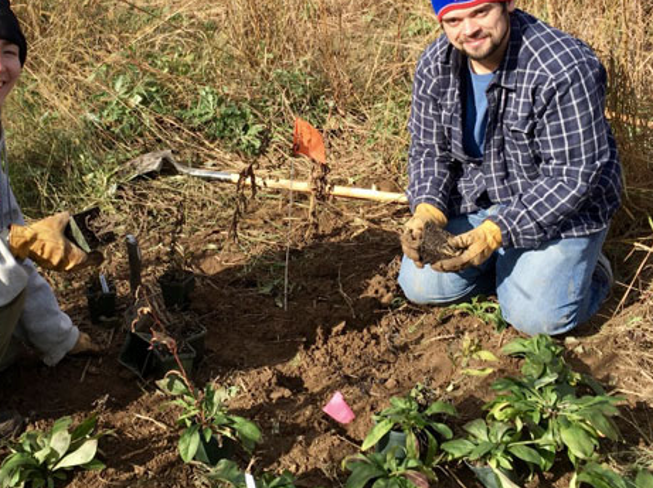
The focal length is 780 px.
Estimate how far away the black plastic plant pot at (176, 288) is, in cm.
264.1
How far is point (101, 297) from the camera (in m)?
2.586
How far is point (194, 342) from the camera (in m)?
2.336
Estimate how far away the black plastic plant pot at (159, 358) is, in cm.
232.8
